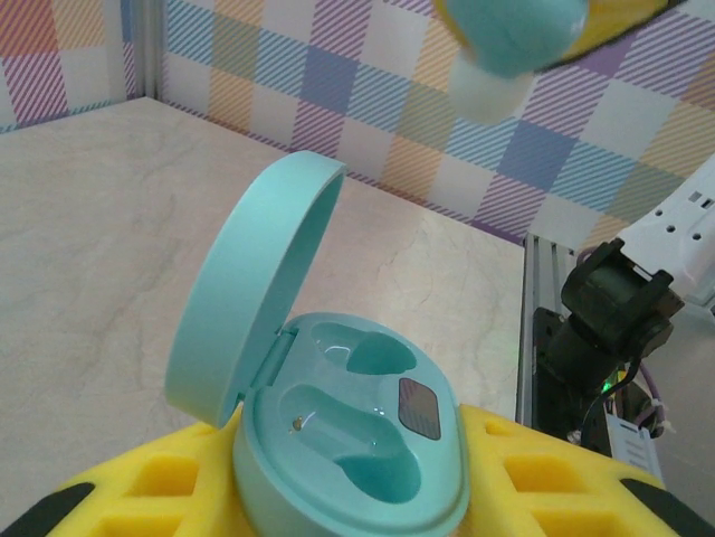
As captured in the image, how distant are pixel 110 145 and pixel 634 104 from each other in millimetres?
729

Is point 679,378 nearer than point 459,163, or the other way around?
point 679,378

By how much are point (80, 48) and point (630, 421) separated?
0.889m

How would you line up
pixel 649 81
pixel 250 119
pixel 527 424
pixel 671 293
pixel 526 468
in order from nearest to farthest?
pixel 526 468
pixel 671 293
pixel 527 424
pixel 649 81
pixel 250 119

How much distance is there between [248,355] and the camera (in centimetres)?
7.0

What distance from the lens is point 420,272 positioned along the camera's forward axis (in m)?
0.557

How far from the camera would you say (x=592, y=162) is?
2.112 feet

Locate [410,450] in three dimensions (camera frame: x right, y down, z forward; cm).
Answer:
(0.9, 2.8, 6.9)

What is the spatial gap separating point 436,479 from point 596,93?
0.684 meters

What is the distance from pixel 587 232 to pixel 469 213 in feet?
0.608

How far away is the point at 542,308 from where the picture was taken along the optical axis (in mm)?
544

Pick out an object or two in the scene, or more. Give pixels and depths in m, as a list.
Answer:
- open blue case (346, 448): 0.072 m

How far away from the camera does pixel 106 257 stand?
0.438 metres

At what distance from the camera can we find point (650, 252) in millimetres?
357

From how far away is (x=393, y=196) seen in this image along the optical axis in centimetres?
70.8

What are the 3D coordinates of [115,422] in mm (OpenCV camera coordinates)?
(-168, 109, 311)

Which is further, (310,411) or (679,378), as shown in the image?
(679,378)

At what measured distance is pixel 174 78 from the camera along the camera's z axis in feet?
2.654
